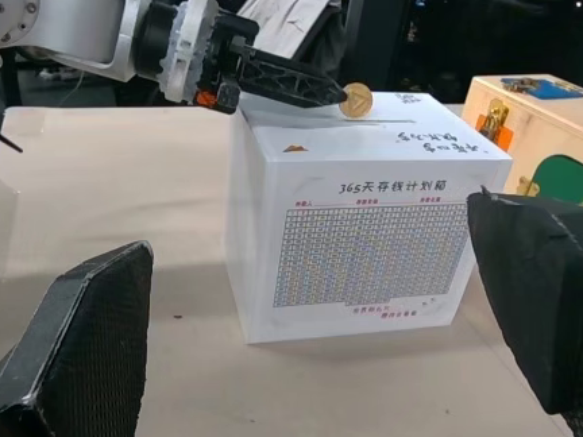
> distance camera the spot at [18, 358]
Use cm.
Around 6.3 cm.
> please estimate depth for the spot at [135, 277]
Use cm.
9.3 cm.
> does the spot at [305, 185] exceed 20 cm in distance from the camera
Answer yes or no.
Yes.
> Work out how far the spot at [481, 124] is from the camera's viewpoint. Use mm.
That's 545 mm.
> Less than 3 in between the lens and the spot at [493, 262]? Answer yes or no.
No.
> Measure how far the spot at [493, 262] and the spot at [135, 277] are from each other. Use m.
roughly 0.062 m
